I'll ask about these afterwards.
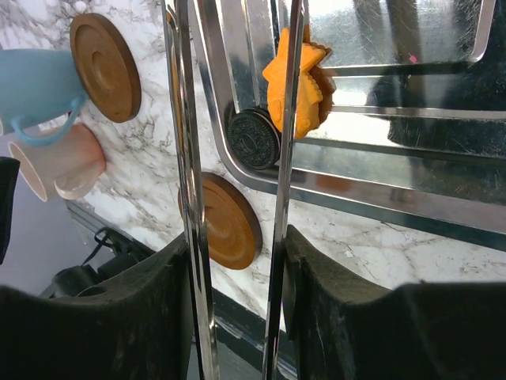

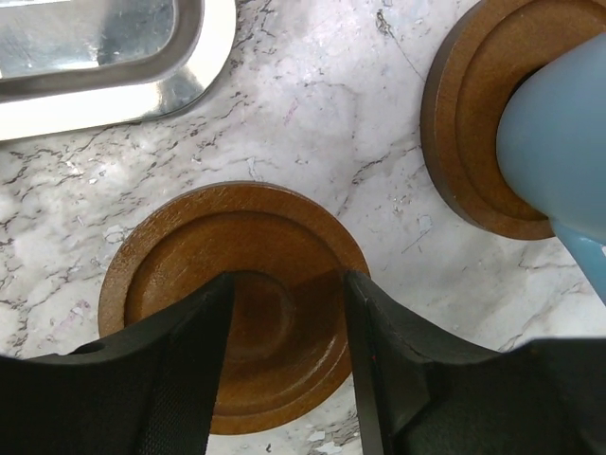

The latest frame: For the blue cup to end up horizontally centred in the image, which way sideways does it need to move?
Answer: left
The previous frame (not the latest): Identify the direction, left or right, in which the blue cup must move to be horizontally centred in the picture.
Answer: right
